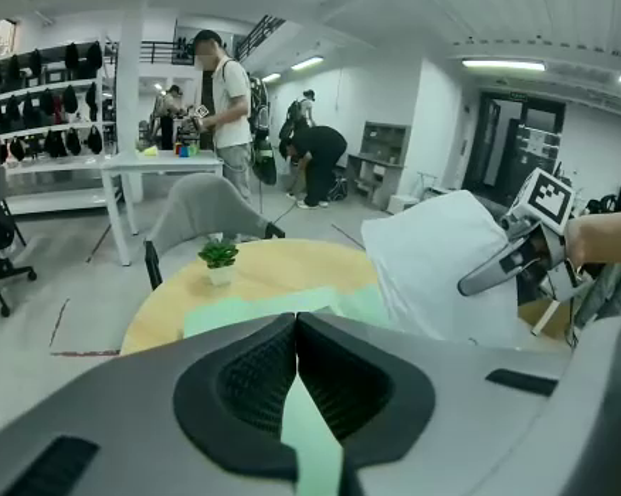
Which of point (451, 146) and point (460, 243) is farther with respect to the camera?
point (451, 146)

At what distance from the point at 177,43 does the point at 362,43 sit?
633.4 centimetres

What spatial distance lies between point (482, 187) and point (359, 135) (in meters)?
3.340

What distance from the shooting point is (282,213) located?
2543mm

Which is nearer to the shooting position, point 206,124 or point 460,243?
point 460,243

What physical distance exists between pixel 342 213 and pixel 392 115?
71.03 inches

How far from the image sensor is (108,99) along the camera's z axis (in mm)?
1397

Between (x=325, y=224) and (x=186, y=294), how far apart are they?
2.166 meters

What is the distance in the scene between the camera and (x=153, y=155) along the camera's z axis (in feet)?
3.909

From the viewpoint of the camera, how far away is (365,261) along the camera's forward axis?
0.571 m

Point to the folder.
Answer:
(315, 449)

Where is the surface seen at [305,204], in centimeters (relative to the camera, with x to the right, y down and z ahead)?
(-6.4, -59.0, 288.9)

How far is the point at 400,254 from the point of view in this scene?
31.5 cm

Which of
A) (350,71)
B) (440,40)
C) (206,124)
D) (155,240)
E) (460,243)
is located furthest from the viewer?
(350,71)

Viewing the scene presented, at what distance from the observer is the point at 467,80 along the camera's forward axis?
9.390ft

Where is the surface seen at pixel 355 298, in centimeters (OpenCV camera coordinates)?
(9.1, 10.4, 44.0)

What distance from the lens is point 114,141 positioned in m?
1.665

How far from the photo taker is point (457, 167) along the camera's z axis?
3927 millimetres
